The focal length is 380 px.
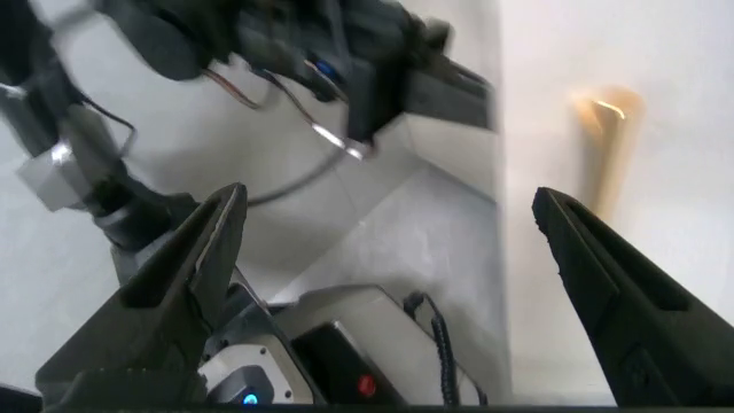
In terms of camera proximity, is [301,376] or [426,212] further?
[426,212]

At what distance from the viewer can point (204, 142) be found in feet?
2.257

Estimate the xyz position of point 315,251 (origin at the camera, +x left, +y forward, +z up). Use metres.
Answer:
(0.132, 1.009, -0.125)

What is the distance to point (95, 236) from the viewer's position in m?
0.647

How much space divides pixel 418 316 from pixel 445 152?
35.4cm

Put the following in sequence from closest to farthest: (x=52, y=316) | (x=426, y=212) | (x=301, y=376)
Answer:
(x=301, y=376), (x=52, y=316), (x=426, y=212)

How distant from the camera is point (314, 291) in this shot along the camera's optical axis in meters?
0.888

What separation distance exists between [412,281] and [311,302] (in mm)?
234

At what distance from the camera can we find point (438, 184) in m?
0.993

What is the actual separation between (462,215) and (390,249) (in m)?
0.197

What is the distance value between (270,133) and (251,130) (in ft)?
0.129

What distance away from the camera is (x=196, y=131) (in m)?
0.669

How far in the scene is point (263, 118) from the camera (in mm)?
731

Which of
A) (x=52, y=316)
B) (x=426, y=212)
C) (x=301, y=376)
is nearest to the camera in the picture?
(x=301, y=376)

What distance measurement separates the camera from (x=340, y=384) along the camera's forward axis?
64.8 centimetres

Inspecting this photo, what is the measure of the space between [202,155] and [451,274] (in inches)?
22.60

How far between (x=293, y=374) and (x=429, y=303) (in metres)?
0.418

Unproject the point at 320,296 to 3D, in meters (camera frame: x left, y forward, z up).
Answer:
(0.102, 0.857, -0.208)

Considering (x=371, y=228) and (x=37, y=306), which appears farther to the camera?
(x=371, y=228)

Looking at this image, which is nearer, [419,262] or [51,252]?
[51,252]

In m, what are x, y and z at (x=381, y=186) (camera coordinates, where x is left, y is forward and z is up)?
(-0.043, 1.019, 0.050)

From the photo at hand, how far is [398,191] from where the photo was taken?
103.7 centimetres

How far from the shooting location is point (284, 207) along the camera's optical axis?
870 mm
